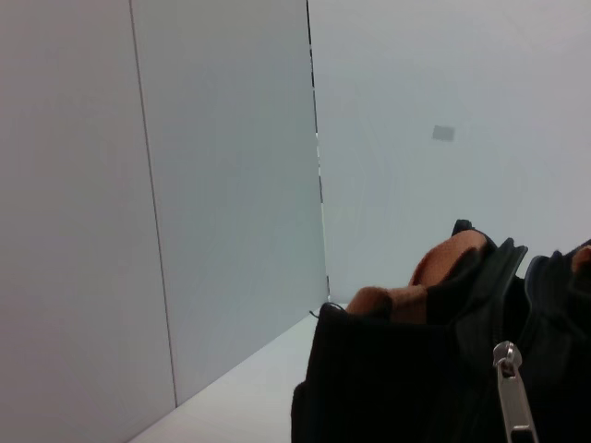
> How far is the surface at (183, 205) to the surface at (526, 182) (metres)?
I'd say 0.49 metres.
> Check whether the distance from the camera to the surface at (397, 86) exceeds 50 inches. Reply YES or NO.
NO
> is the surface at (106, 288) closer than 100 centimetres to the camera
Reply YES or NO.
YES
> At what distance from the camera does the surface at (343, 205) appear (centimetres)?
It's about 93 centimetres away.
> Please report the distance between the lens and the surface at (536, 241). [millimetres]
Its depth is about 819 millimetres.
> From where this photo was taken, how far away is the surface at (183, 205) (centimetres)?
Estimated at 63 centimetres.
